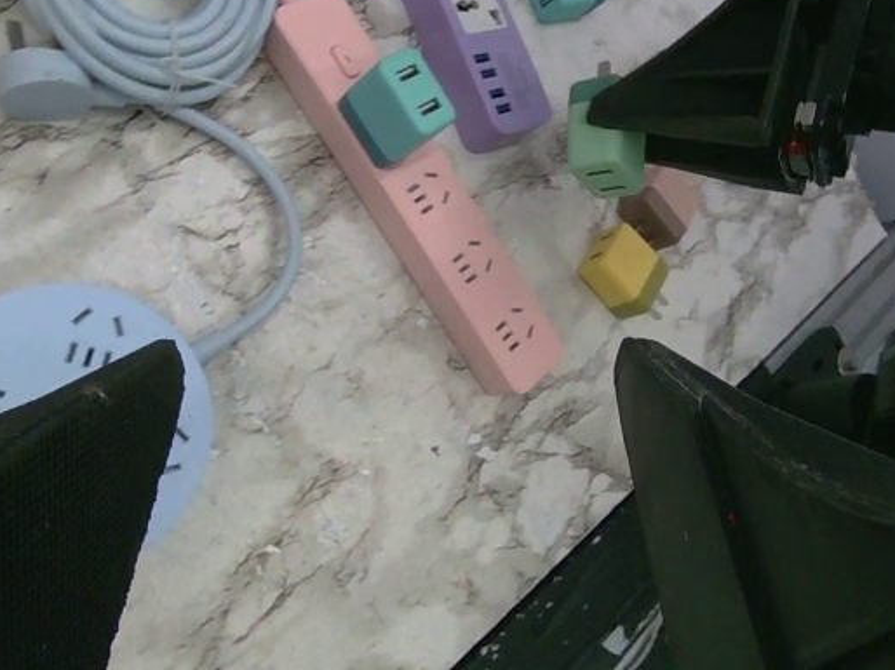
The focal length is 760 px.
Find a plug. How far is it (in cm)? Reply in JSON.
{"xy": [394, 103], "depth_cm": 33.8}
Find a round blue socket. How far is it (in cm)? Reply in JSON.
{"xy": [40, 335], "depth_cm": 27.6}
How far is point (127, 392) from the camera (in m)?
0.121
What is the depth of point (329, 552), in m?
0.343
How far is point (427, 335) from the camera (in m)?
0.399
